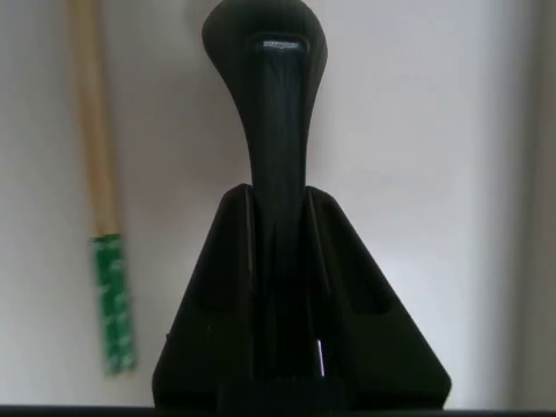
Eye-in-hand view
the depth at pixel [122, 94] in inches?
6.8 inches

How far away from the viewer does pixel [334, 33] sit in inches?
7.1 inches

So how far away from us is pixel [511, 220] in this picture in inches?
8.1 inches

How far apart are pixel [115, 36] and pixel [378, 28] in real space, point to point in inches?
4.9 inches

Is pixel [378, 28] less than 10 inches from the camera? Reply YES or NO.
YES

